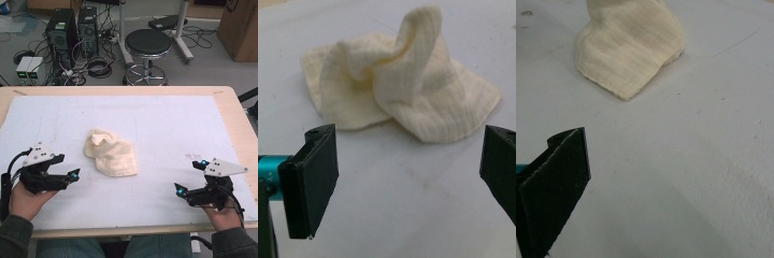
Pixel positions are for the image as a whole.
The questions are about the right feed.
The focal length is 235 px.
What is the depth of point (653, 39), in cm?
25.8
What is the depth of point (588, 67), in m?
0.249
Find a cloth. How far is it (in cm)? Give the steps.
Position in the image: (627, 45)
Endpoints: (575, 50), (684, 50)
Size in the image = 684 − 575 = 109 px
True size ≈ 12.2 cm
Depth = focal length × true size / size in the image = 235 × 12.2 / 109 = 26.3 cm
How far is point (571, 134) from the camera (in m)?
0.083
